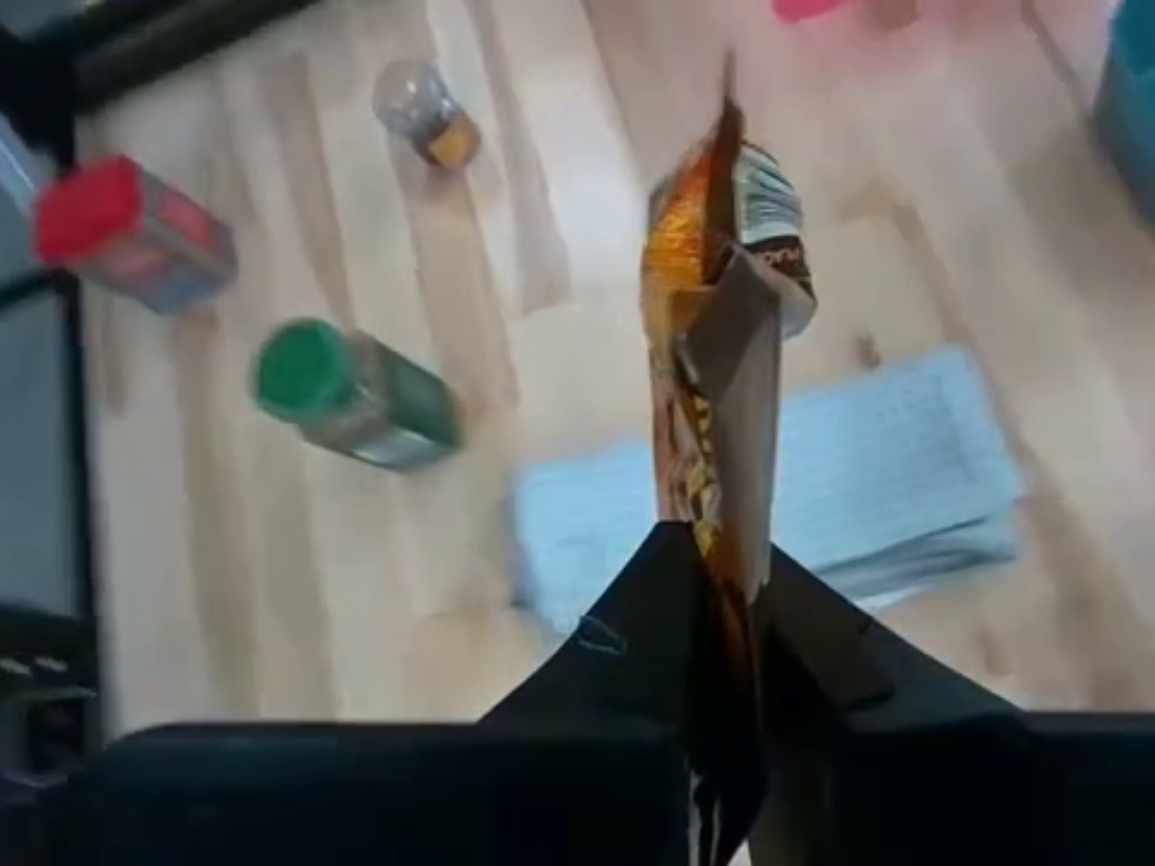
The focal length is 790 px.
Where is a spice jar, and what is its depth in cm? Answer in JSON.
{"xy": [364, 400], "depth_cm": 33.4}
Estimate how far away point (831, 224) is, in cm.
39.4
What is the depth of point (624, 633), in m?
0.072
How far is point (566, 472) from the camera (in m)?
0.367
